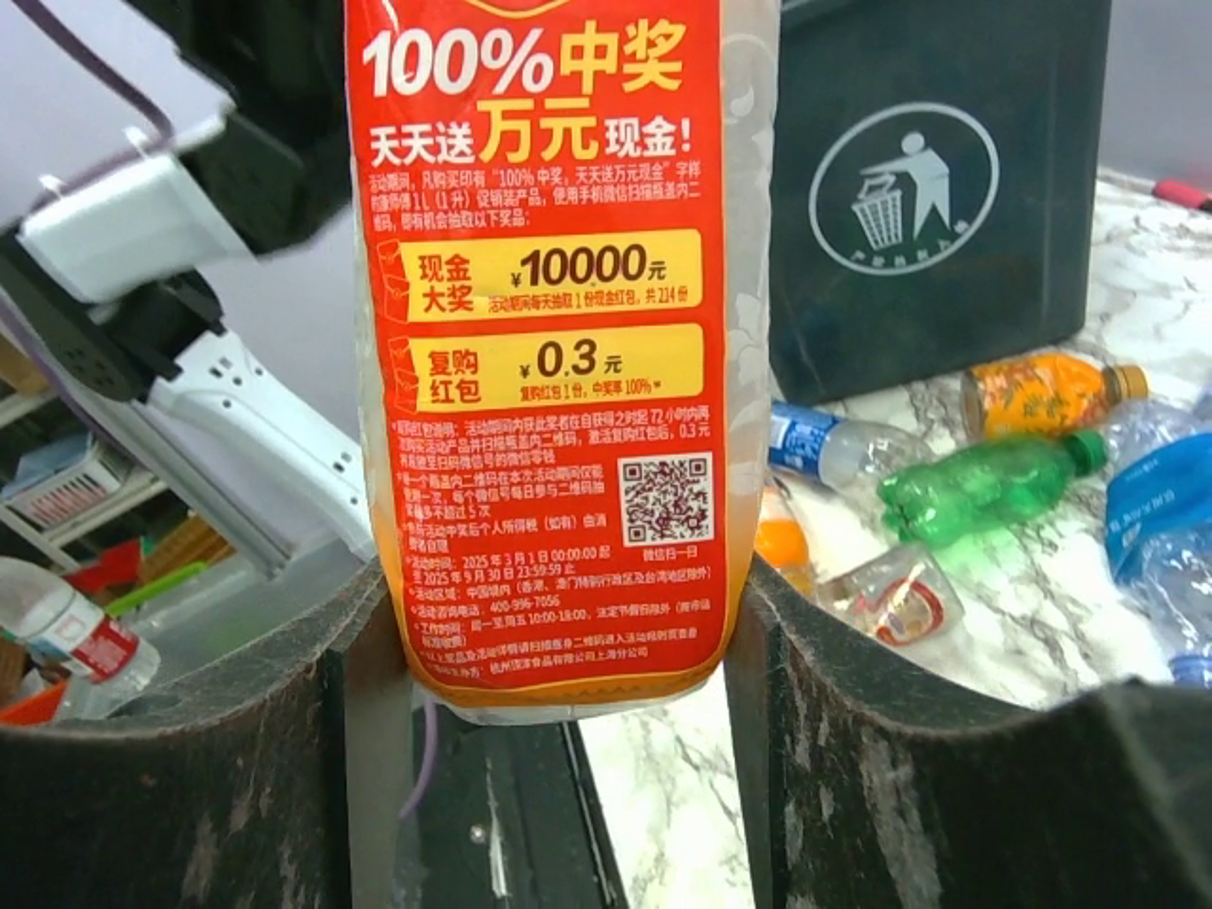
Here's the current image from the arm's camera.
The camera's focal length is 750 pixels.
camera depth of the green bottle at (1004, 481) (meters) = 0.49
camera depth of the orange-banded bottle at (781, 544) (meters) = 0.53
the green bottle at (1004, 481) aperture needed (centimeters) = 6
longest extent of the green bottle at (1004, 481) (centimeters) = 16
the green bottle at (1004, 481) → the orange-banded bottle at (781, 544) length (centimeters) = 15
